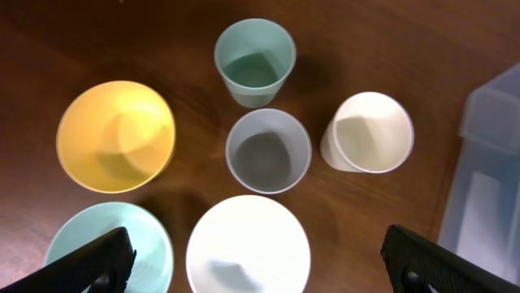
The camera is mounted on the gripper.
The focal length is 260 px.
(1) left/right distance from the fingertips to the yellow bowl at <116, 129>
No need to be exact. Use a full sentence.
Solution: In the left-right direction, the yellow bowl at <116, 129> is displaced from the claw by 17 centimetres to the left.
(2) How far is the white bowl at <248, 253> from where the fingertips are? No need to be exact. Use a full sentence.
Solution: Distance from the claw tips to the white bowl at <248, 253> is estimated at 22 centimetres.
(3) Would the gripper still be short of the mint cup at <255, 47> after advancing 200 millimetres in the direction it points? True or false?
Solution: True.
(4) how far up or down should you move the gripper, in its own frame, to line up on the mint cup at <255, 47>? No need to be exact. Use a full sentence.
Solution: The TCP, moving up or down in the gripper frame to center on the mint cup at <255, 47>, needs to go 4 centimetres up.
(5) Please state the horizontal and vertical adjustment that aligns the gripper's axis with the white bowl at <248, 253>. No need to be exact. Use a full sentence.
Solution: The alignment correction needed for the white bowl at <248, 253> in gripper coordinates is 1 centimetre to the left and 16 centimetres down.
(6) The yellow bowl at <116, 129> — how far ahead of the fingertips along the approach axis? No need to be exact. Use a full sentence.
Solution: Looking down the gripper's axis, the fingertips are behind the yellow bowl at <116, 129> by 22 centimetres.
